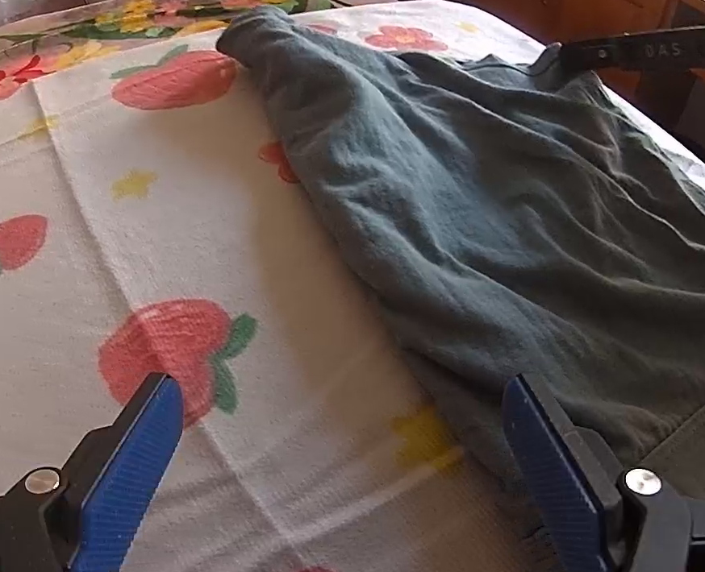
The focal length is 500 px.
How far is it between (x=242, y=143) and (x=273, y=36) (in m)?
0.071

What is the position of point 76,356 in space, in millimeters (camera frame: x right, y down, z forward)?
(-90, 24, 143)

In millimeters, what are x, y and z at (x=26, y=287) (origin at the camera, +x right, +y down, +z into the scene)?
(-123, 2, 158)

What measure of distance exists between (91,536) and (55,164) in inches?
7.84

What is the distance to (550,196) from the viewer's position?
0.583 feet

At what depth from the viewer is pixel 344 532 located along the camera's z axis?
11.8 cm

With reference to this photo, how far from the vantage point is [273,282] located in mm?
170

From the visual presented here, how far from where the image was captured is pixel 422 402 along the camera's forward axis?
144 mm

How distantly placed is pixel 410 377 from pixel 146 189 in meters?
0.134

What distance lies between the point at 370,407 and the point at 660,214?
0.157m

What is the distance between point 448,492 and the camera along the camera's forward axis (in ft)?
0.416

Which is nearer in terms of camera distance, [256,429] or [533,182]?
[256,429]

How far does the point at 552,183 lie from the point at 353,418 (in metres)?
0.119

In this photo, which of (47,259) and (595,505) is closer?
(595,505)

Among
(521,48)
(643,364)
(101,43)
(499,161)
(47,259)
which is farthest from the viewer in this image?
(101,43)

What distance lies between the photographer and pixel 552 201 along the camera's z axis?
17.6 cm

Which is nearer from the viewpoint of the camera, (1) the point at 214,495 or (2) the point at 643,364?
(1) the point at 214,495

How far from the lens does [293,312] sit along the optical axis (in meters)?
0.162

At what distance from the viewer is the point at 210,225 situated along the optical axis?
0.605ft

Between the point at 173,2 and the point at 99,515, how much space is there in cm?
122.8

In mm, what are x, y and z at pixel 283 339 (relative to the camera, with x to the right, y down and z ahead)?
(-22, 17, 155)

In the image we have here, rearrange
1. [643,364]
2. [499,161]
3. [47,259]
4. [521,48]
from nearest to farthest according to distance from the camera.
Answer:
[643,364] → [47,259] → [499,161] → [521,48]

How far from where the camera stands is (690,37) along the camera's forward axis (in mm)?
186
